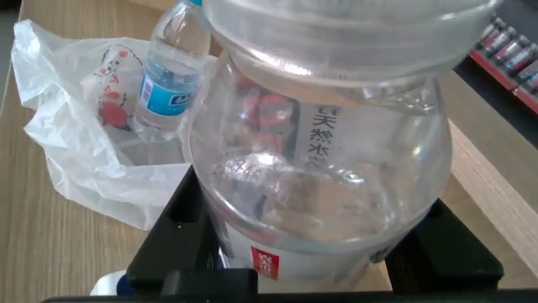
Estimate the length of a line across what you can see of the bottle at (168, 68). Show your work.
Real span ≈ 6.2 cm
Opposite edges: (146, 64), (201, 76)
Span in the image = √((201 - 146)² + (76 - 64)²) = 56 px
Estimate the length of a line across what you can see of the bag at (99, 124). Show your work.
Real span ≈ 21.9 cm
Opposite edges: (70, 39), (134, 226)
Span in the image = √((134 - 70)² + (226 - 39)²) = 198 px
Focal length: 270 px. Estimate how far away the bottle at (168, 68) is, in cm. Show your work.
Depth = focal length × real span / span in the image = 270 × 6.2 / 56 = 29.9 cm
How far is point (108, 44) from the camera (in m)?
0.33
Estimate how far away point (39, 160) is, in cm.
30.0
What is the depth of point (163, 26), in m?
0.28
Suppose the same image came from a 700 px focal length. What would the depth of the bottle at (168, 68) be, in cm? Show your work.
Depth = focal length × real span / span in the image = 700 × 6.2 / 56 = 77.5 cm
